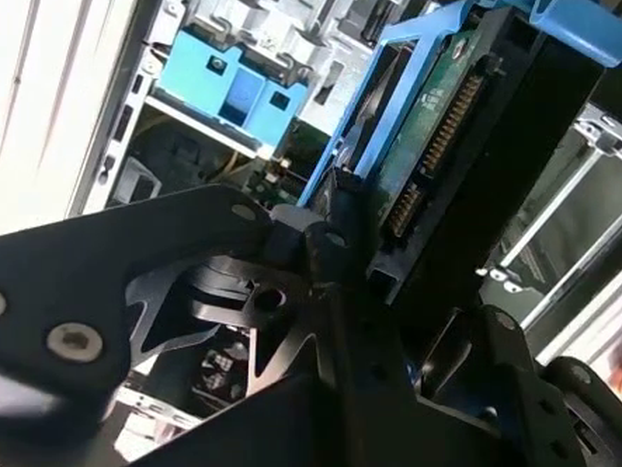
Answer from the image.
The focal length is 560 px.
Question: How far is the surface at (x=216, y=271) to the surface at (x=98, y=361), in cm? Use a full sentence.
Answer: The straight-line distance between the surface at (x=216, y=271) and the surface at (x=98, y=361) is 3.8 centimetres.

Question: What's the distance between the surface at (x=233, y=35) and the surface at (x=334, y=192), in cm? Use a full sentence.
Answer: The real-world distance between the surface at (x=233, y=35) and the surface at (x=334, y=192) is approximately 23.2 centimetres.

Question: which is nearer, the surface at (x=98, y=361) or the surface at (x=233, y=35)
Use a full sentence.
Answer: Between the surface at (x=98, y=361) and the surface at (x=233, y=35), the one that comes first in depth is the surface at (x=98, y=361).

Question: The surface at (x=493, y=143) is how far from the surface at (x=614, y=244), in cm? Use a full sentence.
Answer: The distance of the surface at (x=614, y=244) from the surface at (x=493, y=143) is about 31.2 centimetres.

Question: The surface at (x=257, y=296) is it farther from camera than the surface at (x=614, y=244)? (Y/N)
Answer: N.

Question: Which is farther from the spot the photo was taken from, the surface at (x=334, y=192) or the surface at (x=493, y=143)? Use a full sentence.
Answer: From the camera's viewpoint, the farther of the surface at (x=334, y=192) and the surface at (x=493, y=143) is the surface at (x=334, y=192).

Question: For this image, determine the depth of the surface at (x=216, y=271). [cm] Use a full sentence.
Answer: The camera sees the surface at (x=216, y=271) at a depth of 10.6 centimetres.

